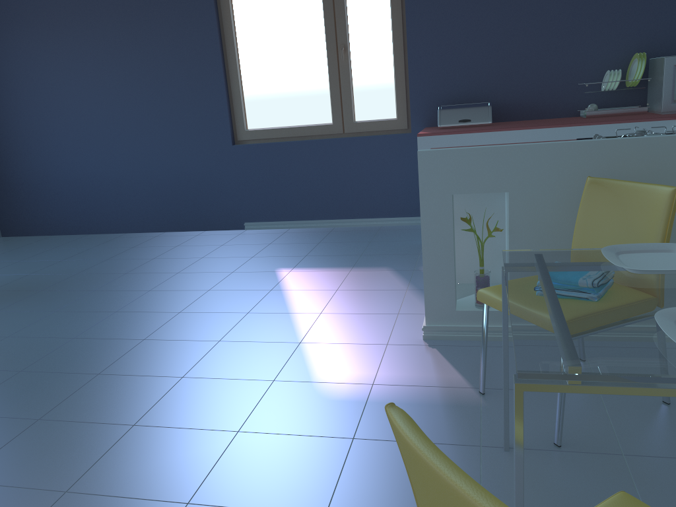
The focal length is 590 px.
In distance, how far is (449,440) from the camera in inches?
70.0

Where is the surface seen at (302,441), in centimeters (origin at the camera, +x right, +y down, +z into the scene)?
(-11, 59, 184)

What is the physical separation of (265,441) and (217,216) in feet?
11.1

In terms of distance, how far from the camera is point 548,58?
161 inches

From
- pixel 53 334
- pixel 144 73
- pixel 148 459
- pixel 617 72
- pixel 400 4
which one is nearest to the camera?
pixel 148 459

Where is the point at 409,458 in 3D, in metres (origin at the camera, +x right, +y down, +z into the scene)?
(0.08, 0.22, 0.62)

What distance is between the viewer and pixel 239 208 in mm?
4955

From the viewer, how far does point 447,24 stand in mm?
4189

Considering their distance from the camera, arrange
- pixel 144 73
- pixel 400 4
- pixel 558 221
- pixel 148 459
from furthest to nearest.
1. pixel 144 73
2. pixel 400 4
3. pixel 558 221
4. pixel 148 459

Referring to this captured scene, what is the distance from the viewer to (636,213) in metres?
1.82

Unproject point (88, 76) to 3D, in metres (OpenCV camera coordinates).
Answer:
(-2.10, -1.49, 4.94)

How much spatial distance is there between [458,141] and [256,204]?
1.86m

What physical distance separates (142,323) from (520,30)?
3174mm

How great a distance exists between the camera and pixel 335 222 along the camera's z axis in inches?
188

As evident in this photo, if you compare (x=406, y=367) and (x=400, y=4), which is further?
(x=400, y=4)

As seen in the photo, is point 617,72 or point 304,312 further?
point 617,72

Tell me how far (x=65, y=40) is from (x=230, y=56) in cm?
147

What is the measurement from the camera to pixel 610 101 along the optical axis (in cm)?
408

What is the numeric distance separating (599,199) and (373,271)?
173 cm

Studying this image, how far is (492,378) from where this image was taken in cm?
213

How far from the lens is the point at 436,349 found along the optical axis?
2.41 meters

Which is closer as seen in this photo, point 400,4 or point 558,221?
point 558,221

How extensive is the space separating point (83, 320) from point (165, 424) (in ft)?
4.44
